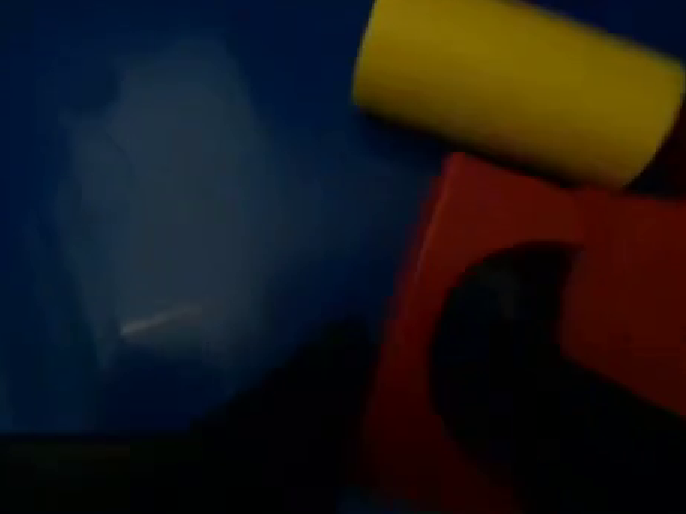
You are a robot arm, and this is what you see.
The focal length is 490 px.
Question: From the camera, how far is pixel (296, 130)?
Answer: Roughly 11.4 cm

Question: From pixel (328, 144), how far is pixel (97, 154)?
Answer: Roughly 5.2 cm

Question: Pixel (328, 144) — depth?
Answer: Roughly 11.4 cm

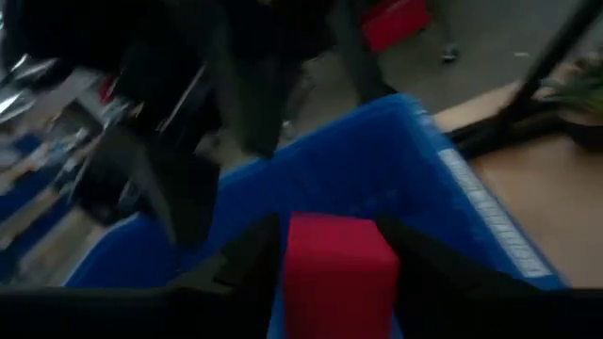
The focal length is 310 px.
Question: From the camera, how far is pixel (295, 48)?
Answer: Roughly 16.0 cm

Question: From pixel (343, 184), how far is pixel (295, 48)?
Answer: Roughly 31.1 cm

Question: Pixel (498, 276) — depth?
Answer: Roughly 6.3 cm

